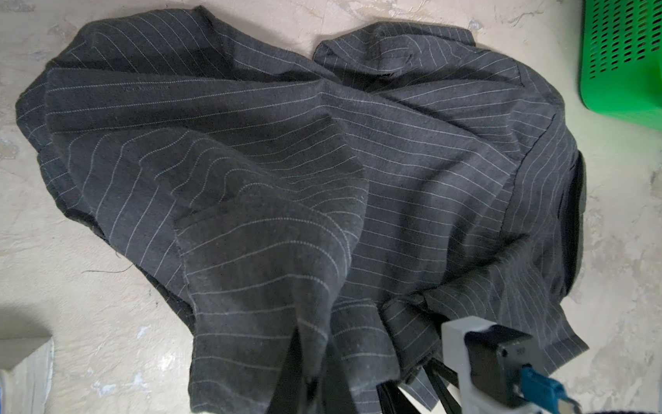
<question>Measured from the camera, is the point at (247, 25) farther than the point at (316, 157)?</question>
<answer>Yes.</answer>
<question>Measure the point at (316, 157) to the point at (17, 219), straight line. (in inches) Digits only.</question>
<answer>9.2</answer>
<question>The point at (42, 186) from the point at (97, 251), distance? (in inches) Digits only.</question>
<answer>2.4</answer>
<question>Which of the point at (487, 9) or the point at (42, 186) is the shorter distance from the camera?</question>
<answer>point at (42, 186)</answer>
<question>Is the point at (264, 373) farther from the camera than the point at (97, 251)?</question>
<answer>No.</answer>
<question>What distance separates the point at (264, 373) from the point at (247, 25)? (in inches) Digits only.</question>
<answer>10.4</answer>
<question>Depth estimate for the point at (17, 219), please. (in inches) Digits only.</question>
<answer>7.2</answer>
